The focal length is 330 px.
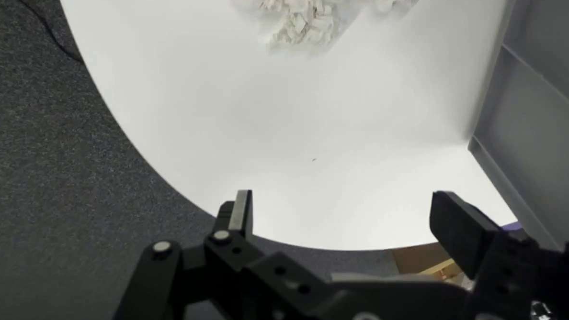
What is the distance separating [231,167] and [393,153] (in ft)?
0.880

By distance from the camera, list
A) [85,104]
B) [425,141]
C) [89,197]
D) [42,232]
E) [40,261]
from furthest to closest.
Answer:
[40,261], [42,232], [89,197], [85,104], [425,141]

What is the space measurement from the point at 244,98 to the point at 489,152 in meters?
0.369

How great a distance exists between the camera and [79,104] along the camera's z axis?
1223 mm

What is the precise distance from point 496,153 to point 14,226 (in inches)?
85.10

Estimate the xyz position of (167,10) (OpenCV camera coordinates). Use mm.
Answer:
(-112, -144, 313)

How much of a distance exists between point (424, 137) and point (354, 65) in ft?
0.675

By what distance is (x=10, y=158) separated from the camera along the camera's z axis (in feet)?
4.447

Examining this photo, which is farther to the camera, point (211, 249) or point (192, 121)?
point (192, 121)

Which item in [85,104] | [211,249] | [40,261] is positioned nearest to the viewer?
[211,249]

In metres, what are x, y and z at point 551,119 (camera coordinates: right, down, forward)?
(0.292, -0.045, 0.368)

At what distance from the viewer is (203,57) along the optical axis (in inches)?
14.04

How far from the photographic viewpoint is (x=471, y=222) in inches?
5.14

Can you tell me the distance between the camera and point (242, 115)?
1.409 feet

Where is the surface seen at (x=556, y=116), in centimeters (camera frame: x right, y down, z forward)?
(28.9, -4.6, 35.8)

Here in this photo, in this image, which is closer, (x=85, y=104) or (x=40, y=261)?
(x=85, y=104)

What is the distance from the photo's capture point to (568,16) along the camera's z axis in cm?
31.5

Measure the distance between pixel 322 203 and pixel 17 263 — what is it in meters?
2.279

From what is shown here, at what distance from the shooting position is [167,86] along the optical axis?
0.376 metres

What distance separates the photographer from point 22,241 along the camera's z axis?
1827mm

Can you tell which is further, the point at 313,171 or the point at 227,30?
the point at 313,171

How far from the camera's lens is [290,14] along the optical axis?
13.24 inches

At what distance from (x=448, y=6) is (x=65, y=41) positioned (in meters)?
1.127
